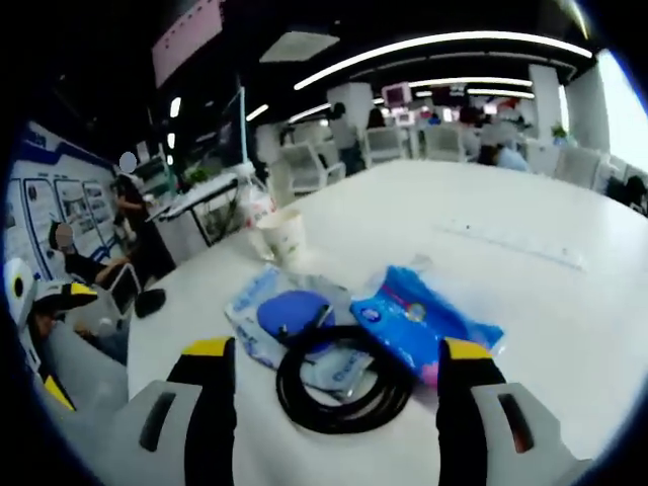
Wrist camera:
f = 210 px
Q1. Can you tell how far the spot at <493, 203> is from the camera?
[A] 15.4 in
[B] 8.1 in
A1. A

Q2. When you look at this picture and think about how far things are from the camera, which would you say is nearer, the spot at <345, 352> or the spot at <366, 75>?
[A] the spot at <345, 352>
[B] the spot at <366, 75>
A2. A

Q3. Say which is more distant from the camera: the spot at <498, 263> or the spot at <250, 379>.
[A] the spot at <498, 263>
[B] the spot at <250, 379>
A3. A

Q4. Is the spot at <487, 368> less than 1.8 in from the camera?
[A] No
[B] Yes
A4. A

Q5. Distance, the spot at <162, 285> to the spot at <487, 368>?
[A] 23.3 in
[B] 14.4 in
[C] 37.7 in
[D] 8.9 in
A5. A

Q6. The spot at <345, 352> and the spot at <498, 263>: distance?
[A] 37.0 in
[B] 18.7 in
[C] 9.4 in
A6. C

